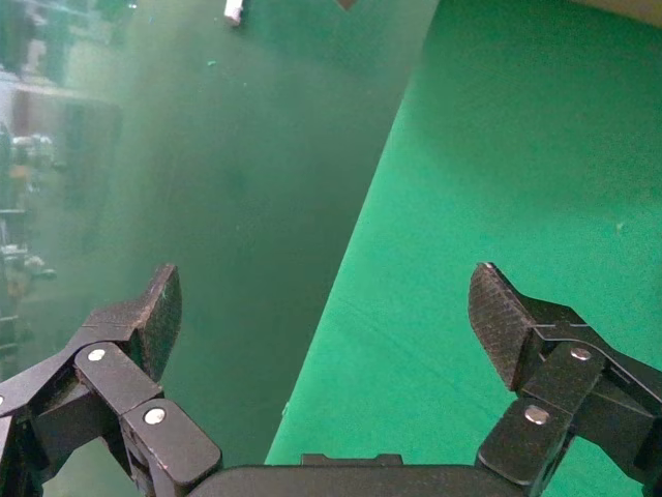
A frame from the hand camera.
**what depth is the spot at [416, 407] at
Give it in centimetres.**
The spot at [416, 407] sits about 32.0 centimetres away.

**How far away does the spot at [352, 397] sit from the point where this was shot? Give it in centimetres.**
Roughly 35.6 centimetres from the viewpoint.

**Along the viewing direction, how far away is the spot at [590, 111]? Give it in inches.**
Somewhere near 9.2 inches.

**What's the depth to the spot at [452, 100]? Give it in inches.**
Roughly 10.9 inches from the viewpoint.

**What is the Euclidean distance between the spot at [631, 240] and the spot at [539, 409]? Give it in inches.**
About 7.1 inches apart.

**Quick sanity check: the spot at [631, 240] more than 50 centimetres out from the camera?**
no

